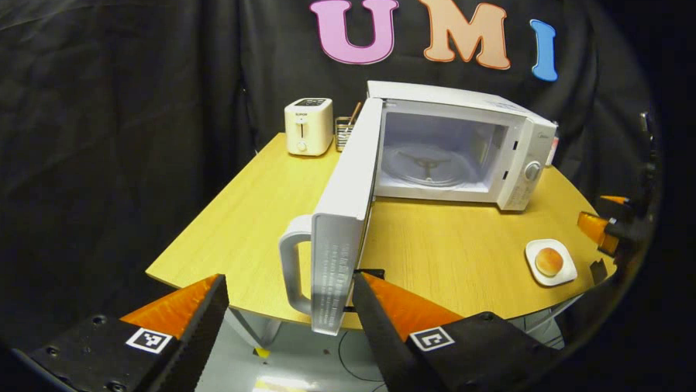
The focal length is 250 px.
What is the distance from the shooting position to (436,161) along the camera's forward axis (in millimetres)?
646

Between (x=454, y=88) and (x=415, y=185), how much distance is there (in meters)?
0.530

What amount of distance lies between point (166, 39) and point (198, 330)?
29.94 inches

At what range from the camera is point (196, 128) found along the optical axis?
623 millimetres

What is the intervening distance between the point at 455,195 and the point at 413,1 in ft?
2.401

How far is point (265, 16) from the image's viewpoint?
2.151 feet

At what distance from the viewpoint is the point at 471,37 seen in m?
0.632

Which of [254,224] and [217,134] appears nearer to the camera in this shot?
[254,224]

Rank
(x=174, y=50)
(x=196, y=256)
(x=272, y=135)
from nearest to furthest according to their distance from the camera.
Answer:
(x=196, y=256), (x=174, y=50), (x=272, y=135)

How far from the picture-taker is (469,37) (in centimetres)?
63.4

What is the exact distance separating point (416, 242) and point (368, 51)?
0.732 meters

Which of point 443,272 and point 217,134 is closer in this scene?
point 443,272

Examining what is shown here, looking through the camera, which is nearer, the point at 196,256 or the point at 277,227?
the point at 196,256

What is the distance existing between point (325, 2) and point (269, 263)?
94.0 centimetres

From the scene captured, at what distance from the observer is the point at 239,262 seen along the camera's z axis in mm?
379

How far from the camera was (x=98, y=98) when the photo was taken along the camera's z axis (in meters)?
0.286

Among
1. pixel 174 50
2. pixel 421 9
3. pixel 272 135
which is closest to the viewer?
pixel 174 50

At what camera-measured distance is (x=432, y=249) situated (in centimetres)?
44.3

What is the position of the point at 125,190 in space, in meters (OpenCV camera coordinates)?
(-0.545, 0.001, 0.431)

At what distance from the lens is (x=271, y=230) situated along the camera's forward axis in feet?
1.499

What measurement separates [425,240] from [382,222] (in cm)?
10.1

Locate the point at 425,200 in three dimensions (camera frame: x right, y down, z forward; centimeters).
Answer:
(19.0, 1.6, 58.1)

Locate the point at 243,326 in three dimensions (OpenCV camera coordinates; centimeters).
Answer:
(-24.0, 39.3, 51.7)
